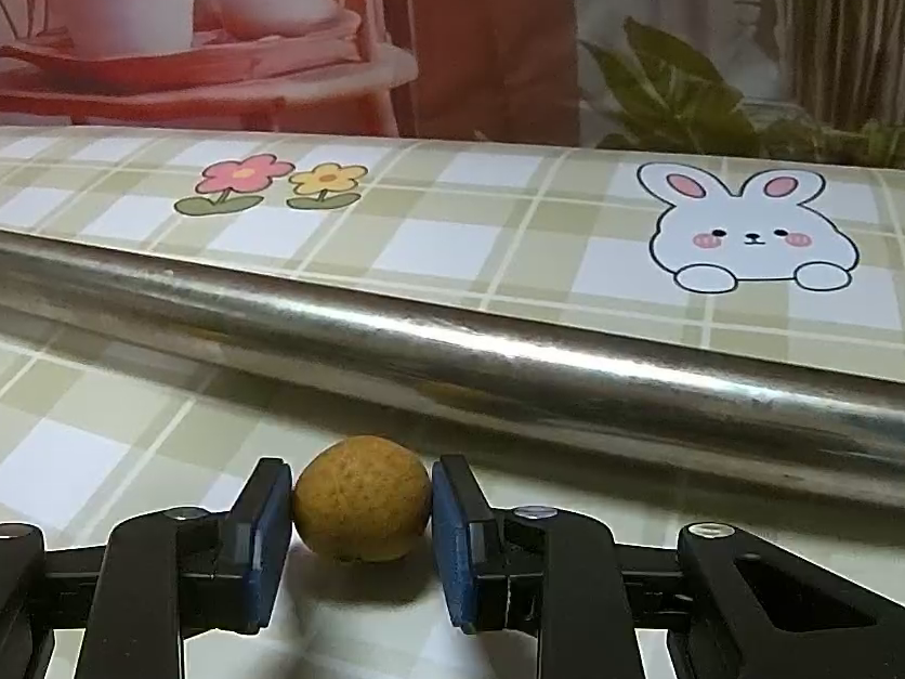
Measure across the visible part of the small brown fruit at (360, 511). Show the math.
Actual span ≈ 2.3 cm
Endpoints: (359, 560), (364, 435)
Span in pixels = √((364 − 359)² + (560 − 435)²) = 125 px
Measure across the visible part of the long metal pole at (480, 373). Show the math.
Actual span ≈ 2.8 cm
Endpoints: (472, 425), (491, 314)
Span in pixels = √((491 − 472)² + (425 − 314)²) = 113 px
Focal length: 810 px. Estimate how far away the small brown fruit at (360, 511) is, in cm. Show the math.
Depth = focal length × actual span / span in pixels = 810 × 2.3 / 125 = 14.9 cm
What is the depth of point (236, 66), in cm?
59.7
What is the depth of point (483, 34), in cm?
52.9
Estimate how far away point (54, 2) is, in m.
0.62
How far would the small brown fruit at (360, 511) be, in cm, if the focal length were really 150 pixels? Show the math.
Depth = focal length × actual span / span in pixels = 150 × 2.3 / 125 = 2.8 cm
